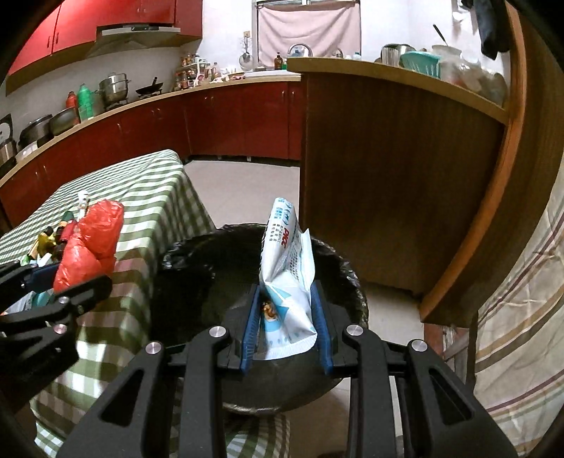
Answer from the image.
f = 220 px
Depth estimate for pixel x=110, y=257, please. Use cm. A rough figure will do.
13
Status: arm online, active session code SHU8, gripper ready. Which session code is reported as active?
SHU8
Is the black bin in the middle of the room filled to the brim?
No, it isn't.
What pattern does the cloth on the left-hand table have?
It has a checked pattern.
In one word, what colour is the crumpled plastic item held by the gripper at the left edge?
Red
What's the camera depth reading for the black-lined trash bin at x=197, y=278, in cm? A rough figure will do.
25
How far back from the lens is pixel x=239, y=268, in cm? A rough figure will do.
29
What's the camera depth reading for the spot at x=388, y=176, in cm? A rough figure will do.
50
